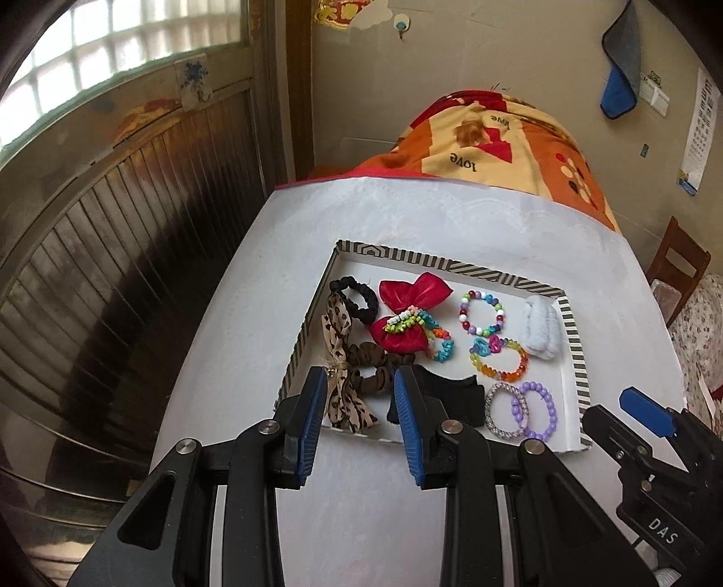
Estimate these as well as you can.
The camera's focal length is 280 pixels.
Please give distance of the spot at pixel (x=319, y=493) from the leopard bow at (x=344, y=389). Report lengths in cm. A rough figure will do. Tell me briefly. 10 centimetres
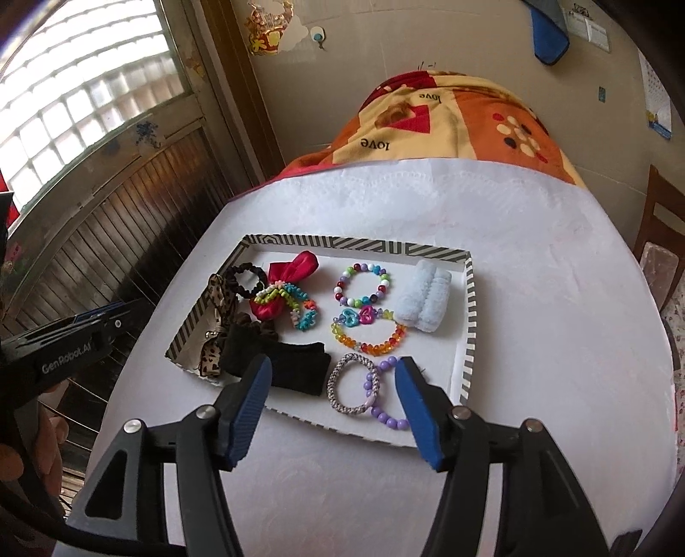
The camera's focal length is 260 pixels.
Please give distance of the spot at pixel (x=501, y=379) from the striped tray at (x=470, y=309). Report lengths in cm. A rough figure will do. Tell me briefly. 8 centimetres
